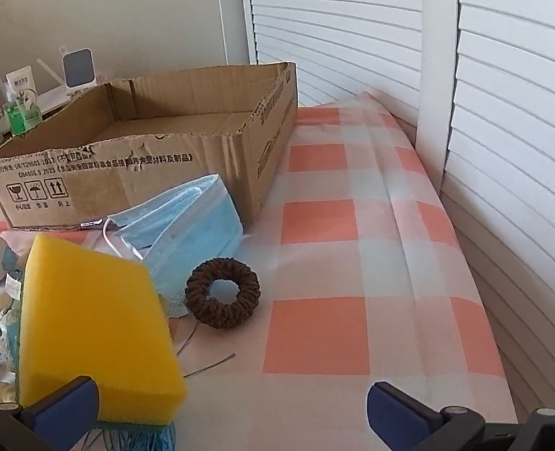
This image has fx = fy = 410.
Q1. Report the depth value at the brown scrunchie seen at [224, 294]. Give it in centimetres. Format: JSON
A1. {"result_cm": 25.4}

Q2. Which of the checked tablecloth seen at [333, 334] and the spot at [326, 212] is the camera farther from? Format: JSON
A2. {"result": "spot at [326, 212]"}

Q3. Check: the spot at [293, 132] nearer than 90 centimeters to camera? Format: JSON
A3. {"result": true}

Q4. The checked tablecloth seen at [333, 334] and the brown scrunchie seen at [224, 294]: distance (centimetres)? Format: JSON
A4. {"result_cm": 7.2}

Q5. how much further back is the spot at [443, 7] compared to the spot at [264, 301]
Give it in centimetres. Format: JSON
A5. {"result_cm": 8.3}

